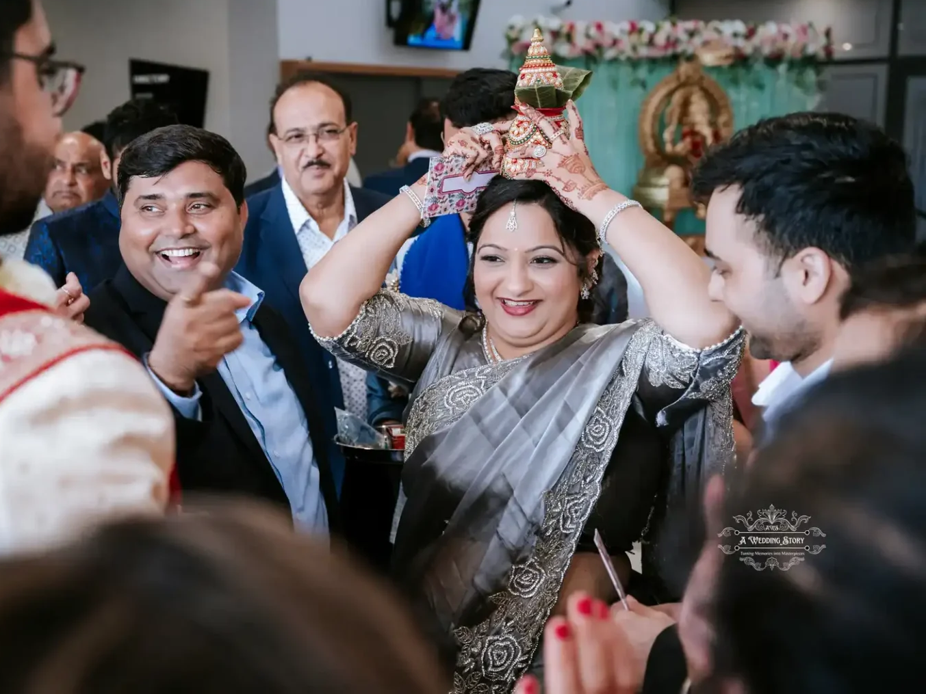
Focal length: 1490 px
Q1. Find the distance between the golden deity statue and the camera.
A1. 5.0 meters

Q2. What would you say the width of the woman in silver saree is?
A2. 0.5 meters

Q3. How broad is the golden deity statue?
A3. 0.3 meters

